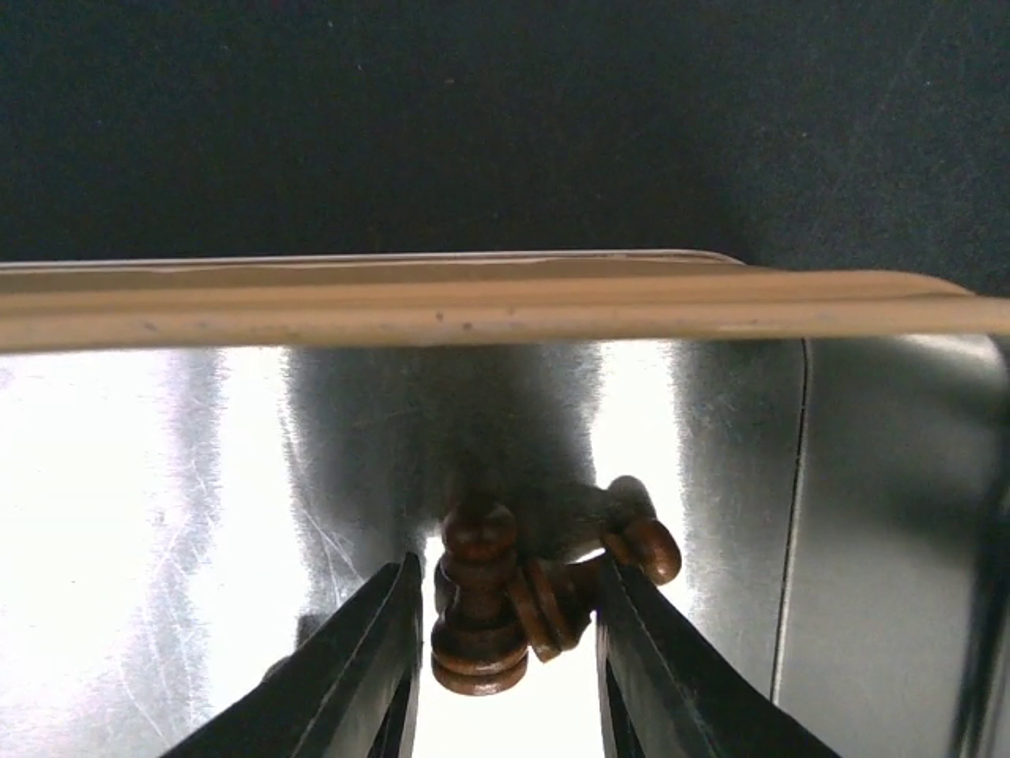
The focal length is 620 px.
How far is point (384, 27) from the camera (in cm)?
8.6
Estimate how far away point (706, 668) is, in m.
0.06
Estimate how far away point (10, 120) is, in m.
0.09
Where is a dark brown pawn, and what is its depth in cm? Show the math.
Location: (478, 640)
Opposite edges: (471, 512), (481, 693)
Span in the image = √((481 - 471)² + (693 - 512)²) = 181 px
True span ≈ 2.9 cm
Depth = focal length · true span / span in the image = 620 · 2.9 / 181 = 9.9 cm
